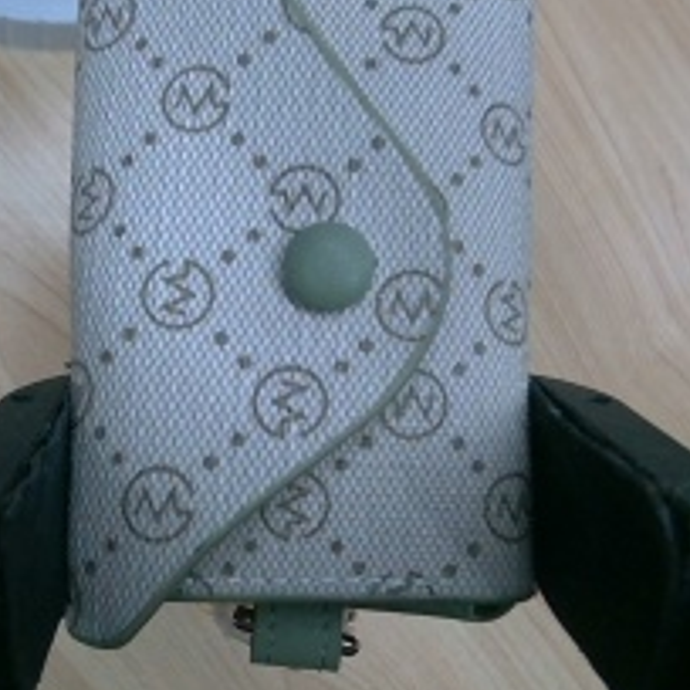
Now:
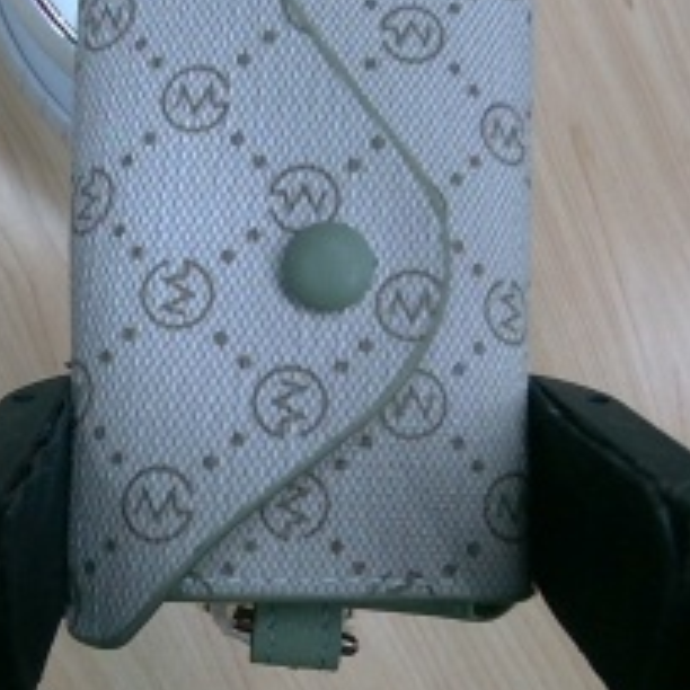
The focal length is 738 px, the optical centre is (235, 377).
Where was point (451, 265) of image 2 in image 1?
moved
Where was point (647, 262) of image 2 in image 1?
[605, 45]
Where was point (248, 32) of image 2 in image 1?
moved
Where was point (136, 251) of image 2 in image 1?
moved
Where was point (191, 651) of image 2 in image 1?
hidden
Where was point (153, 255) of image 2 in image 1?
moved
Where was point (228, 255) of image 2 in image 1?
moved
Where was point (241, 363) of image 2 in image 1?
moved
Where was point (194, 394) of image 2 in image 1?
moved
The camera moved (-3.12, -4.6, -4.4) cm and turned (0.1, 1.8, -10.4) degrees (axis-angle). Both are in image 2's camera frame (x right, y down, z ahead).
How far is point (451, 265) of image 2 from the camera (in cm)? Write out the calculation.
Same point in image 1: it moved, so can't triangulate
Depth ≈ 8.1 cm
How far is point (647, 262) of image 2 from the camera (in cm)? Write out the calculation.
Same point in image 1: (605, 45)
Lens distortion: small
Without the rotation = (605, 45) rotated by (-0.1, -1.8, 10.4) degrees = (629, 121)
Shift in y = 121 − 262 = -141 px
Pixels from centre = 121 − 377 = -256 px
Depth = (focal length × move down − pixels from centre × move ahead) / shift = (738 × (-4.6) − (-256) × (-4.4)) / (-141) = (-3394.8 − 1126.4) / (-141) = -4521.2 / (-141) = 32.1 cm
